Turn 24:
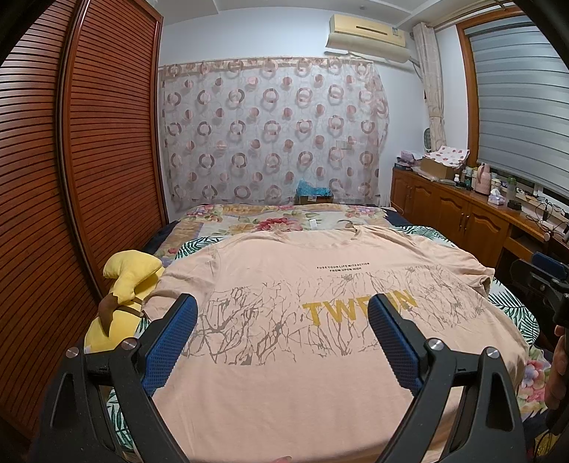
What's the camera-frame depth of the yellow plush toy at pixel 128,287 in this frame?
That's 0.42 m.

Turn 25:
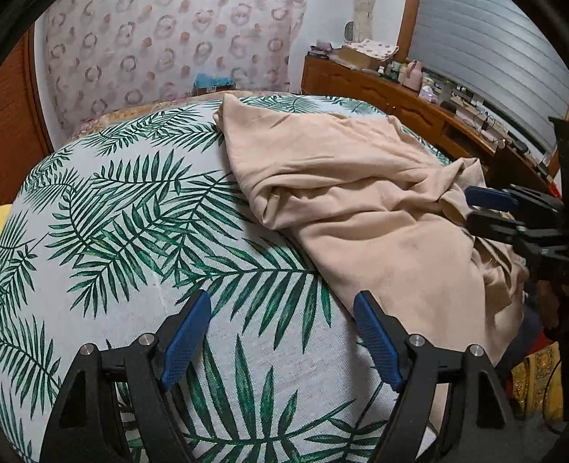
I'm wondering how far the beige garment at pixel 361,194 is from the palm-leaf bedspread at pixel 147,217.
Roughly 0.17 m.

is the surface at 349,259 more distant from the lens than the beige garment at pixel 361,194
no

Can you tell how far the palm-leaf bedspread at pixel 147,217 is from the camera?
Maybe 0.15 m.

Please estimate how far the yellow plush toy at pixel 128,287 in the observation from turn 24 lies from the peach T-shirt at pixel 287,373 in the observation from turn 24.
My estimate is 0.41 m.

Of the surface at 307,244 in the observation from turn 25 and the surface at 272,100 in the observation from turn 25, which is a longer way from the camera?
That would be the surface at 272,100 in the observation from turn 25.

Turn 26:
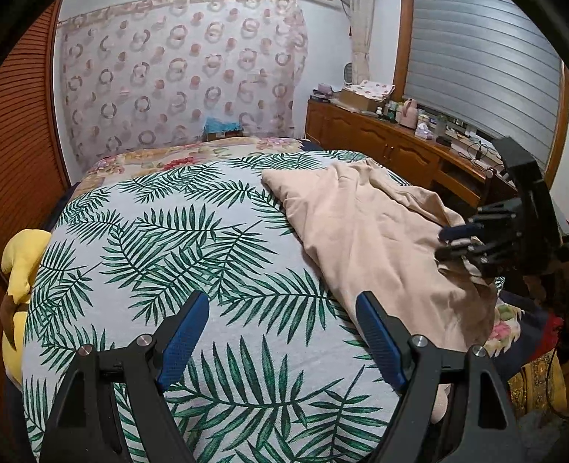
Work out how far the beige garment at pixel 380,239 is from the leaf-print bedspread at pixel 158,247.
About 0.26 m.

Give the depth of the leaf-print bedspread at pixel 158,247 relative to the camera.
Approximately 0.23 m.

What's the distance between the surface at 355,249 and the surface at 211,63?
Somewhere around 2.04 m.

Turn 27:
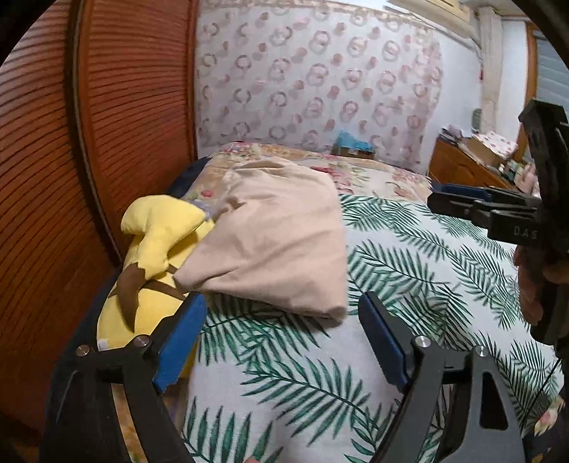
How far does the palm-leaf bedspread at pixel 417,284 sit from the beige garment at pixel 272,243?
It comes to 0.19 m.

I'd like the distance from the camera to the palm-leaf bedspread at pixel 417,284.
0.25 m, roughly.

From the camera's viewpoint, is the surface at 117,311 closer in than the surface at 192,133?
yes

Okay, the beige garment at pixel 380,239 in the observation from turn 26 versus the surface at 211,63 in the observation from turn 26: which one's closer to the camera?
Pretty sure it's the beige garment at pixel 380,239 in the observation from turn 26.

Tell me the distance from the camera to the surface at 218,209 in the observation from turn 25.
It's roughly 0.17 m from the lens.

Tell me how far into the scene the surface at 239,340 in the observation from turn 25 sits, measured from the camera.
That's 0.11 m.

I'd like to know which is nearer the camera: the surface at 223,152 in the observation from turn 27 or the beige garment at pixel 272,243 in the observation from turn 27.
The beige garment at pixel 272,243 in the observation from turn 27 is in front.

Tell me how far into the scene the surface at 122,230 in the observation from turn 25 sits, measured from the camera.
Around 0.14 m.

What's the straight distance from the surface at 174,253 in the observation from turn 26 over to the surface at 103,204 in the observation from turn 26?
Around 0.20 m.

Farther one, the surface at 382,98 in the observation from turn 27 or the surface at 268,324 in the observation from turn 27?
The surface at 382,98 in the observation from turn 27 lies farther out.

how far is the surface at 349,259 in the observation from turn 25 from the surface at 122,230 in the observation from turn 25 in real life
Around 0.17 m, point to point.

